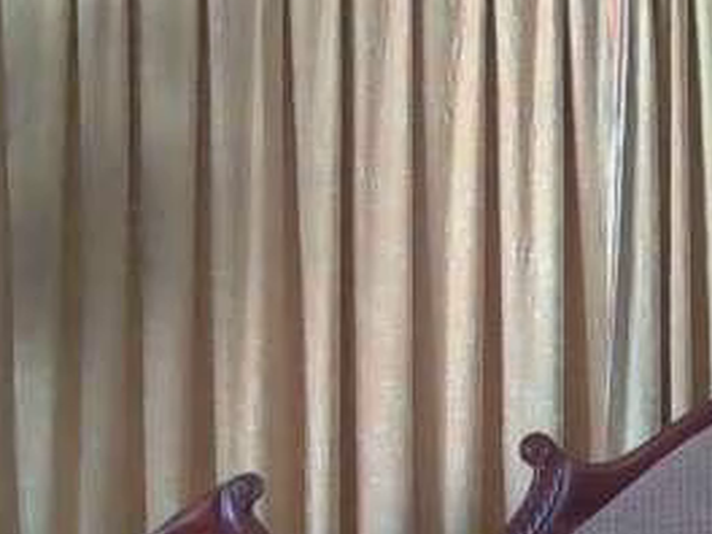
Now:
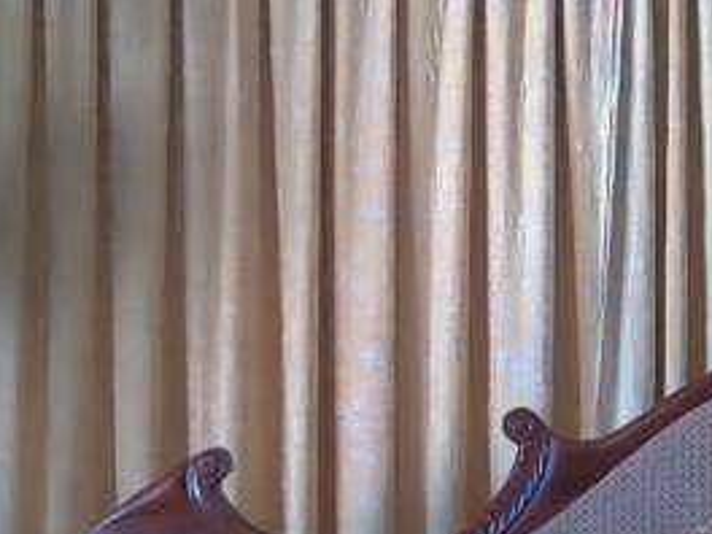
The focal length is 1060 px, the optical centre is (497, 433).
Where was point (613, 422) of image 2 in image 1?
[623, 444]
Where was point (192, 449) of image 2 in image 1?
[221, 474]
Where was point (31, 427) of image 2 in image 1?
[65, 455]
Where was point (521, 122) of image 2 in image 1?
[532, 162]
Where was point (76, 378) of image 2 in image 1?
[109, 408]
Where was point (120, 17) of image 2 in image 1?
[150, 66]
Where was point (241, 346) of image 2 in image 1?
[266, 376]
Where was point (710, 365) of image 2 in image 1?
out of view
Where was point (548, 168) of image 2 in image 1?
[558, 205]
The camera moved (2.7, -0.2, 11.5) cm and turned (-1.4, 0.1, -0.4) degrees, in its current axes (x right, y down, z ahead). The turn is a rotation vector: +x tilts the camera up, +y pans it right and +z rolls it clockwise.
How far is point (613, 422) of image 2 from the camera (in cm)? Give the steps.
Match in image 1: (623, 444)
Lens distortion: small
Corrected for the turn = (623, 444) rotated by (1.4, -0.1, 0.4) degrees = (621, 419)
Shift in x = 621 − 613 = 8 px, too small to triangulate
Estimated depth ≈ 234.3 cm
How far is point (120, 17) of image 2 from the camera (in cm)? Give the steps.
Match in image 1: (150, 66)
Lens distortion: small
Corrected for the turn = (150, 66) rotated by (1.4, -0.1, 0.4) degrees = (148, 34)
Shift in x = 148 − 120 = 28 px
Pixels from centre = 148 − 497 = -349 px
Depth = (focal length × move right − pixels from centre × move ahead) ÷ shift = (1060 × 2.7 − (-349) × 11.5) ÷ 28 = (2862 − (-4013.5)) ÷ 28 = 6875.5 ÷ 28 = 245.6 cm
